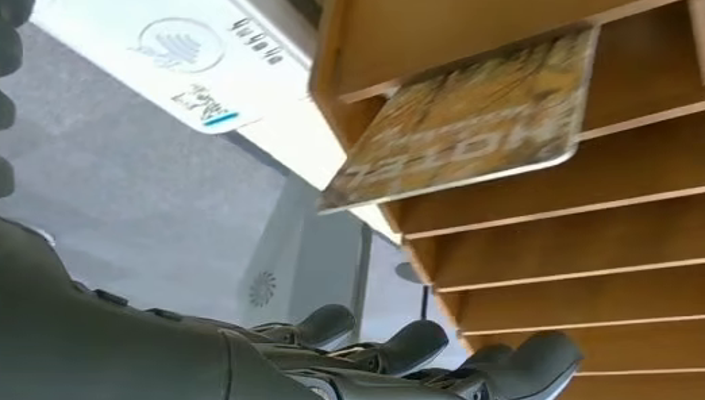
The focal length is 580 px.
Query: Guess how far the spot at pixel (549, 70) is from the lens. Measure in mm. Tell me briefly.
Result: Measured from the camera, the spot at pixel (549, 70) is 125 mm away.
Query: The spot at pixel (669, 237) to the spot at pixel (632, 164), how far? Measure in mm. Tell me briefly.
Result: Going straight from the spot at pixel (669, 237) to the spot at pixel (632, 164) covers 28 mm.
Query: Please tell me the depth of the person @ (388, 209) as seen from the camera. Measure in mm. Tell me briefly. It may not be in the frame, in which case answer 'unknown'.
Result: unknown
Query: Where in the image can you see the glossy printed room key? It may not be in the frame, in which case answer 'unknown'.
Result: (463, 122)
